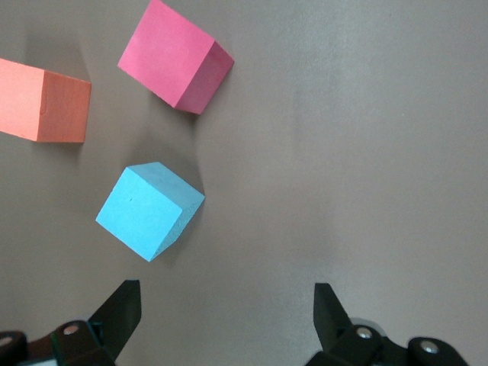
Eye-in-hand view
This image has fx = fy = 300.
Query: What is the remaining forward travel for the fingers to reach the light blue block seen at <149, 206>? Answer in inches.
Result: The light blue block seen at <149, 206> is 3.4 inches ahead.
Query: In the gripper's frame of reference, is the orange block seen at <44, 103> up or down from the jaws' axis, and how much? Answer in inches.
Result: The up/down offset of the orange block seen at <44, 103> from the tool axis, in the tool frame, is 5.0 inches up.
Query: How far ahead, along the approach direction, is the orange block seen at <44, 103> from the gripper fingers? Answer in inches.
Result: The orange block seen at <44, 103> is 4.1 inches ahead.
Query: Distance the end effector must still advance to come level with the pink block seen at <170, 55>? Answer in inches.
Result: Approx. 2.9 inches.
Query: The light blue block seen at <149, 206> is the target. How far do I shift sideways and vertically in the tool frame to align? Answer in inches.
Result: In the tool frame, pointing the fingers straight at the light blue block seen at <149, 206> calls for a shift of 2.8 inches left and 1.5 inches up.
